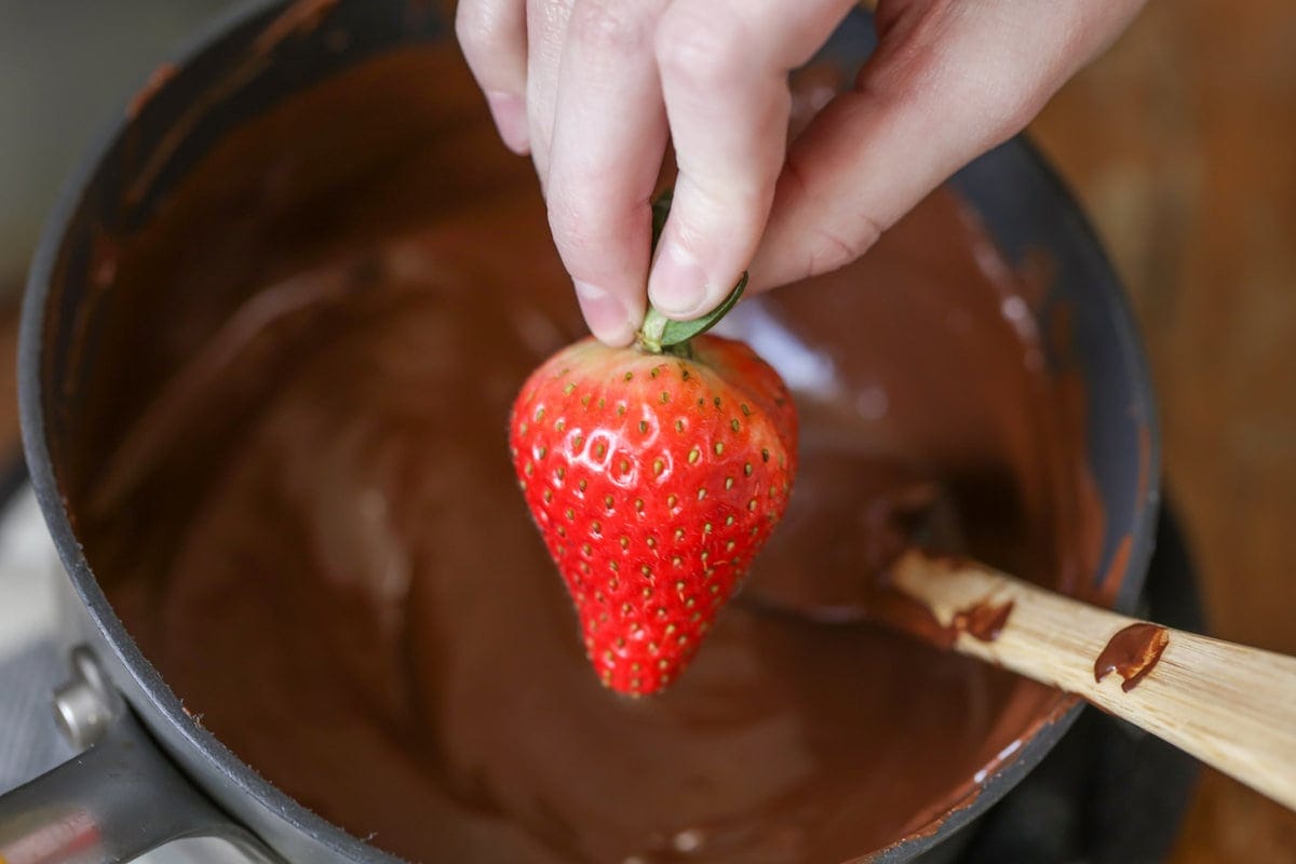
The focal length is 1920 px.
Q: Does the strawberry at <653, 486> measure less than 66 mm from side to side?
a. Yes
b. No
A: a.
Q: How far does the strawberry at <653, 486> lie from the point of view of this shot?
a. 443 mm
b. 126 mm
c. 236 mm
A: c.
